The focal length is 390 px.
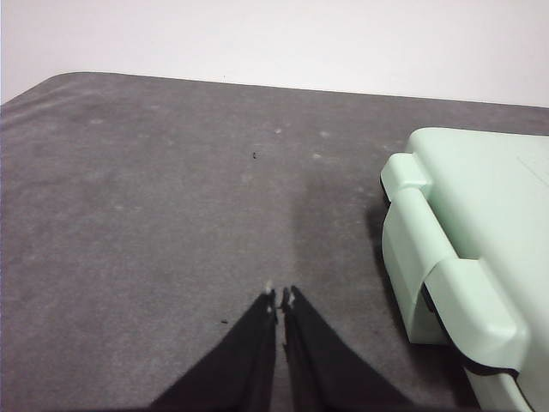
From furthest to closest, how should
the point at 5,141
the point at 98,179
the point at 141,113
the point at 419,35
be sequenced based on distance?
the point at 419,35
the point at 141,113
the point at 5,141
the point at 98,179

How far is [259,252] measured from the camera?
0.315 metres

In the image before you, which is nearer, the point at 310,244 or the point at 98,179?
the point at 310,244

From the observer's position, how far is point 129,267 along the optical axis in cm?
29.0

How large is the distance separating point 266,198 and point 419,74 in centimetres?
45.5

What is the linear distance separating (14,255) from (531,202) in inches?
14.06

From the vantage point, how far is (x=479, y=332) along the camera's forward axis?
0.562ft

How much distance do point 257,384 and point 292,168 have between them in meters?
0.362

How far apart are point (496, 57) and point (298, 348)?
739 millimetres

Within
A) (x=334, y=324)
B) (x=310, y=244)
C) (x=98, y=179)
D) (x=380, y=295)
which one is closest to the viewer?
(x=334, y=324)

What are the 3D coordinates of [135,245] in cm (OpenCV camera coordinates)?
(-11.5, 3.1, 31.1)

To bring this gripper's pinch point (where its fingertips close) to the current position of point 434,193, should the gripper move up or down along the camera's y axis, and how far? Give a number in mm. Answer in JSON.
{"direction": "up", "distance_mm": 38}

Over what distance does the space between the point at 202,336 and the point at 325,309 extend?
85 millimetres

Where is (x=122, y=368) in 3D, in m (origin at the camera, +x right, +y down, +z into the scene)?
(-0.090, 0.093, 0.223)

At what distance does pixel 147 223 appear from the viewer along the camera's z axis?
1.099 ft

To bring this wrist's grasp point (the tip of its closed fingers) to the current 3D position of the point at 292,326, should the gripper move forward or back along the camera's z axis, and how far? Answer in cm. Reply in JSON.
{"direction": "back", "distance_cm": 2.0}

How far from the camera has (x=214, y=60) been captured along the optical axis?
66.7 cm

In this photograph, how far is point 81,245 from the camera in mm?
305

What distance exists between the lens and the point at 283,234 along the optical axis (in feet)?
1.107

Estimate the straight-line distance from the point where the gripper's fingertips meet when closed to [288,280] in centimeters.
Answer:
17.1

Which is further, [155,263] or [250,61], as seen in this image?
[250,61]

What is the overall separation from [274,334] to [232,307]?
0.160 metres

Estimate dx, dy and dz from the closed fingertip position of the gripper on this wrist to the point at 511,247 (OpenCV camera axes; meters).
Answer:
(0.117, -0.009, 0.077)

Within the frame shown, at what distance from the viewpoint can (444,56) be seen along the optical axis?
2.189ft

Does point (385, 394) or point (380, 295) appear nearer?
point (385, 394)

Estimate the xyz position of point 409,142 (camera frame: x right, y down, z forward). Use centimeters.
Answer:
(10.6, -5.3, 32.3)

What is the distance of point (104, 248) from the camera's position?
0.305 meters
